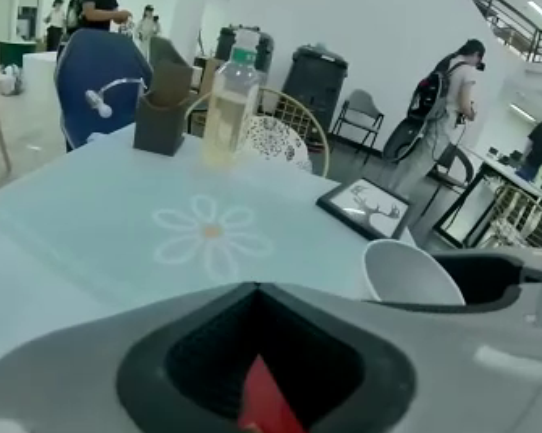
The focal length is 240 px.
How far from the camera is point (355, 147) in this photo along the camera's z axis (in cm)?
303.1

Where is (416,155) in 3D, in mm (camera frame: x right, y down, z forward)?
(1177, -444, 1778)

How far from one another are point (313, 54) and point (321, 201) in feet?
7.119

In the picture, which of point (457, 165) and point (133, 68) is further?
point (457, 165)

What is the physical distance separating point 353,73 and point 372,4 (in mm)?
888

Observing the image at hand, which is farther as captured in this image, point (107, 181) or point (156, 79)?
point (156, 79)

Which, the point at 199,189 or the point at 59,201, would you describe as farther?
the point at 199,189

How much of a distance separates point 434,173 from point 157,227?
9.048 ft

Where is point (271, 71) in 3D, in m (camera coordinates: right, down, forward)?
(0.019, -1.748, 2.624)

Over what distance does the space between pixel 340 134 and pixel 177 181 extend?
9.725 ft

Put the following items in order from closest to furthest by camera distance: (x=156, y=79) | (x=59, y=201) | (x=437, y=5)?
(x=59, y=201) → (x=156, y=79) → (x=437, y=5)

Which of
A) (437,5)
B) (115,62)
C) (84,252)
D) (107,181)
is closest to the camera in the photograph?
(84,252)

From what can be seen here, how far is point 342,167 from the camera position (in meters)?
2.498

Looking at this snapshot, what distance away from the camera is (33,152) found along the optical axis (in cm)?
154.1

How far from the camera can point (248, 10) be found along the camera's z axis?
88.36 inches

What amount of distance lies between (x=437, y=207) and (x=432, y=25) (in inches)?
86.64

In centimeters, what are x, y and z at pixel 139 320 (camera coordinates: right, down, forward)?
(-3.8, 3.3, 6.7)

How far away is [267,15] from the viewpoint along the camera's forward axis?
88.95 inches

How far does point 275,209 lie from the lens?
0.388 m

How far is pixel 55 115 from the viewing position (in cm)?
206.1

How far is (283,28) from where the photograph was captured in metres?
2.330

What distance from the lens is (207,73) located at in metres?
1.996

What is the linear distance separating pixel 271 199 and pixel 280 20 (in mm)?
2938
